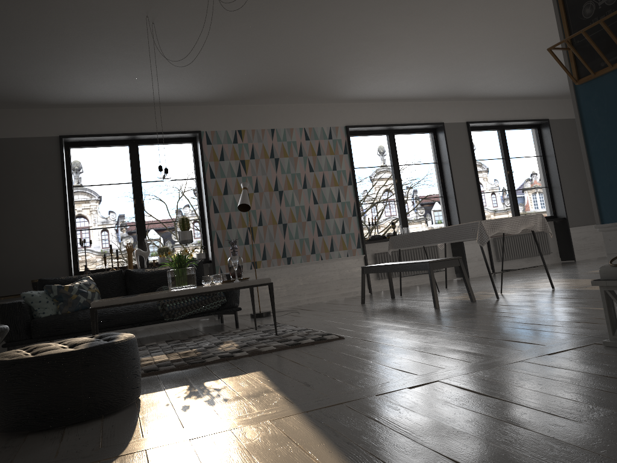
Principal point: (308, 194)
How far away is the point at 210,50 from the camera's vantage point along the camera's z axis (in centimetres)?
581

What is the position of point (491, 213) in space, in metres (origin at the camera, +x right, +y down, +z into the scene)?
(16.12, 1.64, 47.00)

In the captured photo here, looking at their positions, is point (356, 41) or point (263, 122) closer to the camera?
point (356, 41)

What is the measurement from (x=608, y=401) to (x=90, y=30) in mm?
4960

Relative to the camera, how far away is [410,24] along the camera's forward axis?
580 cm

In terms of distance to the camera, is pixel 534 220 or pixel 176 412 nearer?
pixel 176 412

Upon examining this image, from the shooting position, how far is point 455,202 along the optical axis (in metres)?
8.83

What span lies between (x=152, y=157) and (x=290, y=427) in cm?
3758

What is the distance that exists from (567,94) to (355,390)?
9.06 meters

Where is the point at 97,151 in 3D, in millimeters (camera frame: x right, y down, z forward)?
(-14458, -3022, 36601)

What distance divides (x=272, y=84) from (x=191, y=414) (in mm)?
5356

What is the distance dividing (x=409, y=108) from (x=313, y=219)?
2.58 meters

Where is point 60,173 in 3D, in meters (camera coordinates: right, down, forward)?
(-3.19, -0.27, 6.87)

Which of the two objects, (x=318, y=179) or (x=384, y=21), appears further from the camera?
(x=318, y=179)

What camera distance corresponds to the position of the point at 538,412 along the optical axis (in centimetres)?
181

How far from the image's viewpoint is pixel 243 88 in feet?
23.4

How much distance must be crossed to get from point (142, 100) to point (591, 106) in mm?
5658

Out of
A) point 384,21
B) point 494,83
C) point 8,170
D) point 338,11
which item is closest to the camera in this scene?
point 338,11

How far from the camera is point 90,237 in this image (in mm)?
35545

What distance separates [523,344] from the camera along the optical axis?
293cm

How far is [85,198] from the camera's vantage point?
3584 cm

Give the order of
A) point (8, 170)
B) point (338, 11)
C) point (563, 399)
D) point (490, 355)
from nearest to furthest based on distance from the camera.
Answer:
1. point (563, 399)
2. point (490, 355)
3. point (338, 11)
4. point (8, 170)

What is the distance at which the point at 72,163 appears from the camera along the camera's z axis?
3590 cm
